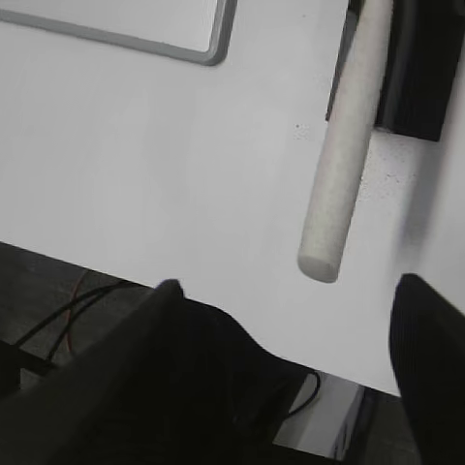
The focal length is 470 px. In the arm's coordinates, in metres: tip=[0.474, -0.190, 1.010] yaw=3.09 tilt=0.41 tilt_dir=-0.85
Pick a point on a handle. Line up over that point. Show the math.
Handle: pixel (356, 99)
Spot straight below the gripper: (342, 251)
Error right in the image ≈ 0.005 m
Error up in the image ≈ 0.061 m
Image right, in the arm's axes = (cos(yaw), sin(yaw)) = (cos(3.09), sin(3.09)) = (-0.999, 0.052)
Image up, in the arm's axes = (-sin(yaw), cos(yaw)) = (-0.052, -0.999)
Move = error right * image right + error up * image up = 0.005 * (-0.999, 0.052) + 0.061 * (-0.052, -0.999) = (-0.008, -0.061) m
Goal = tip + move = (0.474, -0.190) + (-0.008, -0.061) = (0.466, -0.251) m
Distance to move = sqrt((-0.008)^2 + (-0.061)^2) = 0.062 m
Lined up already (within 0.02 m)? 0.062 >= 0.02, so no
